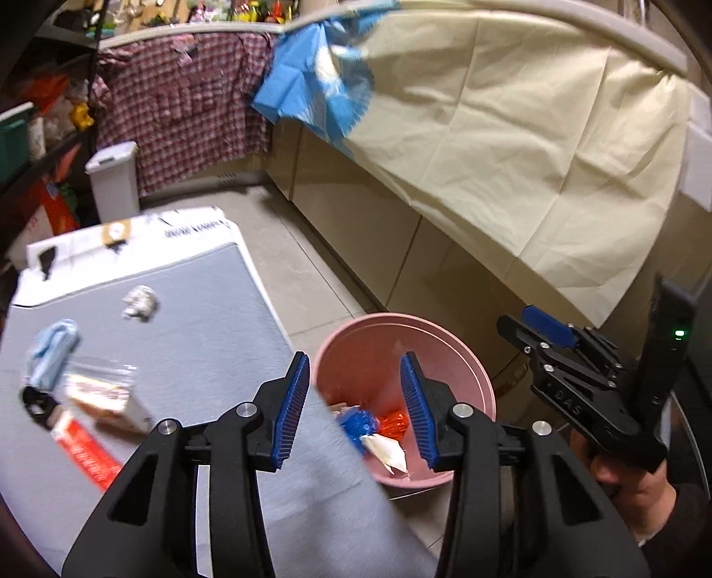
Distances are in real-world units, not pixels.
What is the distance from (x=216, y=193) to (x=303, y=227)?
1.708ft

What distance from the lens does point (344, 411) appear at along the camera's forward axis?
1.495 feet

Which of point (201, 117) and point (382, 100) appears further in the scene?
point (201, 117)

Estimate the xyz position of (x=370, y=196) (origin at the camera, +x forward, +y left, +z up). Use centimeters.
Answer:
(61.4, -3.1, 21.9)

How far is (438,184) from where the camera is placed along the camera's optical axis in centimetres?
37.7

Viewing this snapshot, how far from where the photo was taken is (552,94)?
0.690 ft

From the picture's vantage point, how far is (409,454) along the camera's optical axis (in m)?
0.467

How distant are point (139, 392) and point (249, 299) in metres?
0.171

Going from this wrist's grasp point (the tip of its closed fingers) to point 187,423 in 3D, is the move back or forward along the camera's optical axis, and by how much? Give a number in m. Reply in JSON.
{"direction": "forward", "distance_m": 0.062}

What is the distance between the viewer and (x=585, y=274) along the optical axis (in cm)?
21.9

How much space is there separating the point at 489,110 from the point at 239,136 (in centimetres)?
105.2

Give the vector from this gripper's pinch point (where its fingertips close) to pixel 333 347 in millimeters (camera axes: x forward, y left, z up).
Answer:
(229, 30, -42)

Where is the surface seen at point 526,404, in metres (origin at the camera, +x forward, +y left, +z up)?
(0.644, -0.502, -0.338)

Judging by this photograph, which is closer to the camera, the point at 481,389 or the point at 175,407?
the point at 175,407

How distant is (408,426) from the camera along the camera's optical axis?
49.7cm

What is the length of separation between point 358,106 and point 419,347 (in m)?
0.483

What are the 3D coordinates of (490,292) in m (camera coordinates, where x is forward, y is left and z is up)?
(0.411, -0.219, -0.004)

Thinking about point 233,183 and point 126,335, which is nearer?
point 126,335

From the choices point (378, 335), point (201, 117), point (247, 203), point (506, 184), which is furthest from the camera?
point (247, 203)

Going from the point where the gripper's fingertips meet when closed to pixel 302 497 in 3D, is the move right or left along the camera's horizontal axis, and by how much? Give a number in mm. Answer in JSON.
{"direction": "left", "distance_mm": 43}

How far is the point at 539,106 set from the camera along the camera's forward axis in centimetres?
23.1

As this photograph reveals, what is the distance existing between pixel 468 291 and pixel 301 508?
0.412m

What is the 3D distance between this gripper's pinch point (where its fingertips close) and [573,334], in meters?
0.190

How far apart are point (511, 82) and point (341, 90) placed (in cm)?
39.8

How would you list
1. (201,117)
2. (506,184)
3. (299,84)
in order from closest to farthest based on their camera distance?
(506,184)
(299,84)
(201,117)

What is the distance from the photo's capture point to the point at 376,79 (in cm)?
41.9

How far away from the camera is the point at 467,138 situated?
0.327 meters
